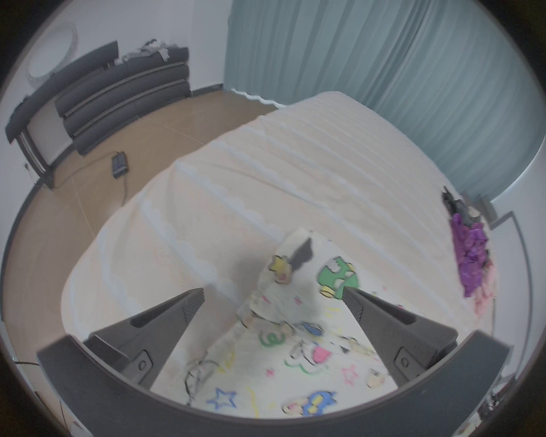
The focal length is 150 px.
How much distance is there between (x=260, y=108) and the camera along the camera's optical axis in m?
1.263

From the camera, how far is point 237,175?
0.639 ft

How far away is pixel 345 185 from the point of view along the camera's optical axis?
0.767 ft

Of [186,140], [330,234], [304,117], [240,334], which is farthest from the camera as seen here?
[186,140]

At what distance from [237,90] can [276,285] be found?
2.063 m

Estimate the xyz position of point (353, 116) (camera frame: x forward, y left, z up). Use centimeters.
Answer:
(48.9, -33.6, 42.3)

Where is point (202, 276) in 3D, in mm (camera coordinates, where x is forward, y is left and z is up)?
(125, 65, -54)

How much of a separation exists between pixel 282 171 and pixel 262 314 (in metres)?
0.188

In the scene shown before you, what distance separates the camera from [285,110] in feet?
1.156

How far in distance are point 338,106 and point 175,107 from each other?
142.2 centimetres

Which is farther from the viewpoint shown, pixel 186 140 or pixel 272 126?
pixel 186 140

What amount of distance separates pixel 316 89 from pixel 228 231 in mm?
1566

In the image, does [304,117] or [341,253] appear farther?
[304,117]

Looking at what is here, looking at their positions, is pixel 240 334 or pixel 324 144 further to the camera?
pixel 324 144

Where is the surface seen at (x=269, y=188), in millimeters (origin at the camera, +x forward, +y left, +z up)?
(195, 3, 40)

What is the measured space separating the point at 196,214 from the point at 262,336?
0.457ft

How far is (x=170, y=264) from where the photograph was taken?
121 millimetres

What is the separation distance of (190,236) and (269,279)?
0.091 meters

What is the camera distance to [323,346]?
4.29 inches

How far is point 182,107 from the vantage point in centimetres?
104.3

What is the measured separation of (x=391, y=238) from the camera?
0.664 ft

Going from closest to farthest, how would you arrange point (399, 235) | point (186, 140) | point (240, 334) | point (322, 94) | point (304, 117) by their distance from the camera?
1. point (240, 334)
2. point (399, 235)
3. point (304, 117)
4. point (322, 94)
5. point (186, 140)

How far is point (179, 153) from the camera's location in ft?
2.455
